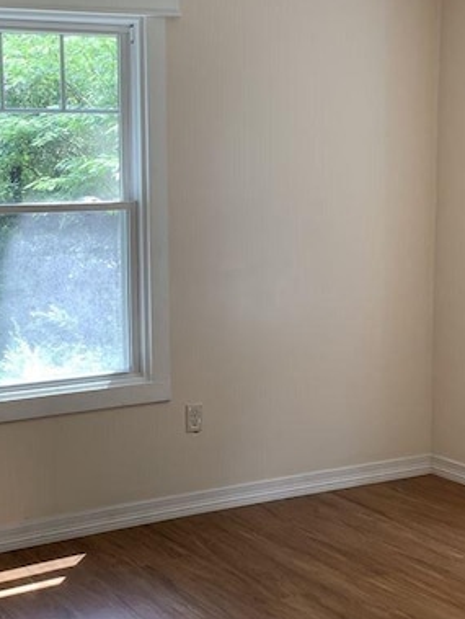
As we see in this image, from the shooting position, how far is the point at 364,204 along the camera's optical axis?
4.71 meters

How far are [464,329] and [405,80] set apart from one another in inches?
46.7

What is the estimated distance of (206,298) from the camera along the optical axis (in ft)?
14.1

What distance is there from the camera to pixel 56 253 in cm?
398

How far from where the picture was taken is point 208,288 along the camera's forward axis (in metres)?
4.31

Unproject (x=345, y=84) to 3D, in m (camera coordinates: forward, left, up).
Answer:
(4.58, -0.50, 1.01)

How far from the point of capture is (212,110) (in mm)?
4239

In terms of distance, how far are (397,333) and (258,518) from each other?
3.88 ft

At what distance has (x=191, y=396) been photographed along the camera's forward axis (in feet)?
14.2

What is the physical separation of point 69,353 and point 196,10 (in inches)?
59.3

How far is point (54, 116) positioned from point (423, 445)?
2.45 metres

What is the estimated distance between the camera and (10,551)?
3.90 meters

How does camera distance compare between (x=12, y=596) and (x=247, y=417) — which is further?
(x=247, y=417)

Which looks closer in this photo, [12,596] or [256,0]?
[12,596]

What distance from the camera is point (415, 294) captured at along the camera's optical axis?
16.2 ft

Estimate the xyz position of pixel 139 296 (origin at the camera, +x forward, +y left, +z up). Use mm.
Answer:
(4168, 391, 54)

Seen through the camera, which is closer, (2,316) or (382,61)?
(2,316)

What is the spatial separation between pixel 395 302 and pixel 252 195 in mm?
967

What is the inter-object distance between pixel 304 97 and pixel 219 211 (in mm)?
652

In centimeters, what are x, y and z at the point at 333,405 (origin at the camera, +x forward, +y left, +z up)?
(473, -47, -45)

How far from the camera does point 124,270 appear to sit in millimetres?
4162
